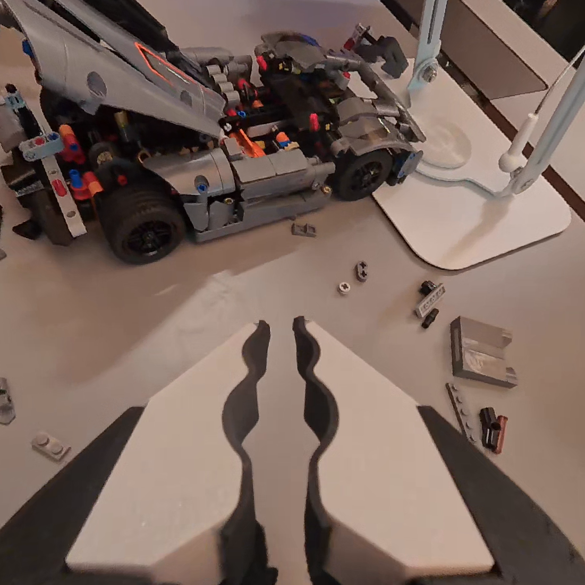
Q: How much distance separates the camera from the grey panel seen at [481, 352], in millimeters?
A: 272 millimeters.
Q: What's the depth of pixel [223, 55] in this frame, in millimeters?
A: 319 millimeters.
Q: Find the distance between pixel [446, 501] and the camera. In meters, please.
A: 0.069 meters.
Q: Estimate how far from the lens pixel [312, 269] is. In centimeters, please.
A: 29.4 centimeters.
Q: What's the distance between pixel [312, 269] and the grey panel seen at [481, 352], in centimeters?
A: 12.1 centimeters.
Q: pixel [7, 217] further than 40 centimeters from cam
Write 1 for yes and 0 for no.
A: 0
